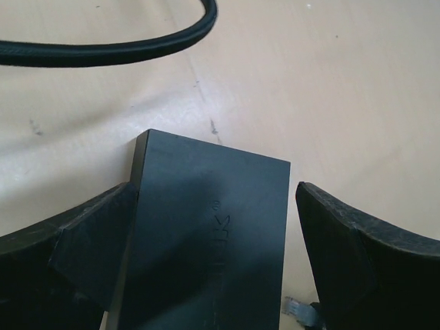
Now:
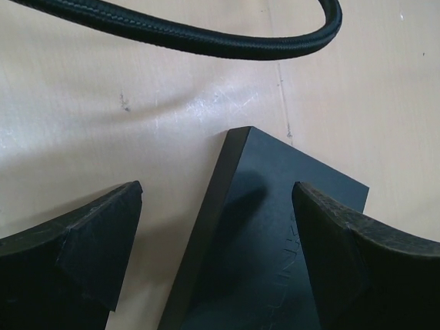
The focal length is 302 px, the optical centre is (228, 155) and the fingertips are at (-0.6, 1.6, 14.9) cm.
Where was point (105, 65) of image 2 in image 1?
[8, 95]
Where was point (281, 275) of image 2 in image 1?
[215, 264]
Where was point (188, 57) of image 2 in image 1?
[96, 73]
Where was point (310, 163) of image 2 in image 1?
[222, 152]
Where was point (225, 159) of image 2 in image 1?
[136, 164]
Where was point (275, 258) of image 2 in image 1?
[205, 250]
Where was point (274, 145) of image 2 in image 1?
[178, 143]
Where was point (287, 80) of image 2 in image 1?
[203, 80]
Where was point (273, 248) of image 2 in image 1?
[201, 241]
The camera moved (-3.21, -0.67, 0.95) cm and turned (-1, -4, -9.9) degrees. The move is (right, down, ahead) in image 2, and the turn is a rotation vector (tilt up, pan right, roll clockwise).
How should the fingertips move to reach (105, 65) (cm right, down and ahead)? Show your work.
Match in image 1: (8, 95)
Lens distortion: small
Without the rotation = (8, 95) rotated by (1, 4, 9.9) degrees = (51, 59)
Shift in x = 51 - 105 = -54 px
Pixels from centre = 51 - 228 = -177 px
Depth = (focal length * move right - pixels from centre * move ahead) / shift = (302 * (-3.21) - (-177) * 0.95) / (-54) = (-969.42 - (-168.15)) / (-54) = -801.27 / (-54) = 14.8 cm
Right of the camera = (x - centre x) * depth / focal length = (105 - 228) * 14.8 / 302 = -6.0 cm
Down from the camera = (y - centre y) * depth / focal length = (65 - 155) * 14.8 / 302 = -4.4 cm
Offset = (right, down, depth) - fingertips = (-6.0, -4.4, 14.8) - (-0.6, 1.6, 14.9) = (-5.4, -6.0, -0.1) cm
Would the fingertips close on that exact spot? no
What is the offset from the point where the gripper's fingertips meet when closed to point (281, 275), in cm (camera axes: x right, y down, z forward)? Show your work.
Match in image 1: (215, 264)
Lens distortion: small
Without the rotation = (215, 264) rotated by (1, 4, 9.9) degrees = (218, 256)
Shift in x = 218 - 281 = -63 px
Pixels from centre = 218 - 228 = -10 px
Depth = (focal length * move right - pixels from centre * move ahead) / shift = (302 * (-3.21) - (-10) * 0.95) / (-63) = (-969.42 - (-9.5)) / (-63) = -959.92 / (-63) = 15.2 cm
Right of the camera = (x - centre x) * depth / focal length = (281 - 228) * 15.2 / 302 = 2.7 cm
Down from the camera = (y - centre y) * depth / focal length = (275 - 155) * 15.2 / 302 = 6.0 cm
Offset = (right, down, depth) - fingertips = (2.7, 6.0, 15.2) - (-0.6, 1.6, 14.9) = (3.3, 4.4, 0.3) cm
Would the fingertips close on that exact spot? no
